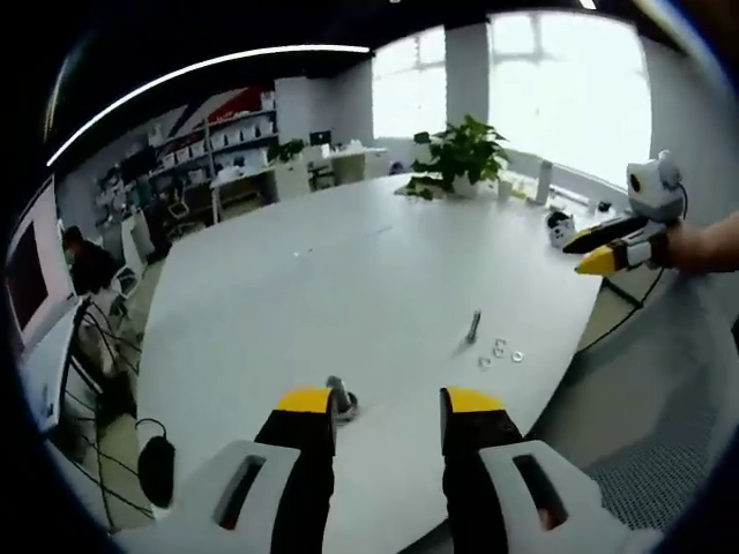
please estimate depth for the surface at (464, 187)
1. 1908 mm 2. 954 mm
2. 954 mm

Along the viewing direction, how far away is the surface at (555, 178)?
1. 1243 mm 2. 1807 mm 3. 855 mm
2. 1807 mm

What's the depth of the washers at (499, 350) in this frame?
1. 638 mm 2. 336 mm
2. 336 mm

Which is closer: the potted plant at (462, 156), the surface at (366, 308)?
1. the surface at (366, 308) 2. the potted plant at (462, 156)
1. the surface at (366, 308)

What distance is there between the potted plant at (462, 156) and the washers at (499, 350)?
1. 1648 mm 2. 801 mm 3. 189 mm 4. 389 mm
2. 801 mm

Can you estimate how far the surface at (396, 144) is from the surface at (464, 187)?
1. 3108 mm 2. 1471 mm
1. 3108 mm

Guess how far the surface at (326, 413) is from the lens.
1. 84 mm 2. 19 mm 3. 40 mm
1. 84 mm

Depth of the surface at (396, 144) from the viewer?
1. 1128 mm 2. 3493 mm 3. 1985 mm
2. 3493 mm

